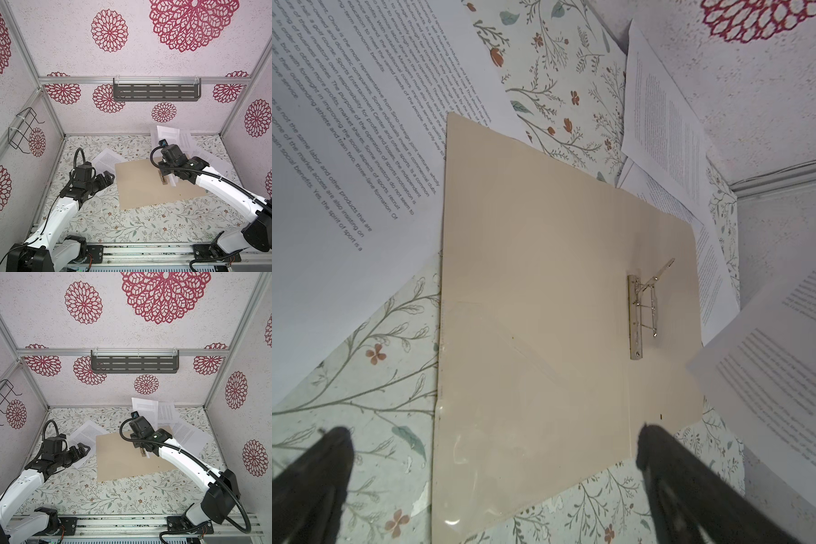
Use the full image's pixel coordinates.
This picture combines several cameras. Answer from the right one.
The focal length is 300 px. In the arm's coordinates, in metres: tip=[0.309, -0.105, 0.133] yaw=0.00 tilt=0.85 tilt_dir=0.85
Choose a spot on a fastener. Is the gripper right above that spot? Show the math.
Fastener: at (637, 320)
Spot straight below the gripper: (375, 378)
Error right in the picture ≈ 0.324 m
Error up in the picture ≈ 0.030 m
Picture right, in the arm's axes = (cos(yaw), sin(yaw)) = (cos(0.00), sin(0.00)) = (1.000, 0.000)
Picture up, in the arm's axes = (-sin(yaw), cos(yaw)) = (0.000, 1.000)
Move = error right * picture right + error up * picture up = 0.324 * (1.000, 0.000) + 0.030 * (0.000, 1.000) = (0.324, 0.030) m
Target = tip + move = (0.309, -0.105) + (0.324, 0.030) = (0.633, -0.075) m
Distance to move = sqrt(0.324^2 + 0.030^2) = 0.325 m
Lined up (within 0.02 m)? 0.325 >= 0.02, so no
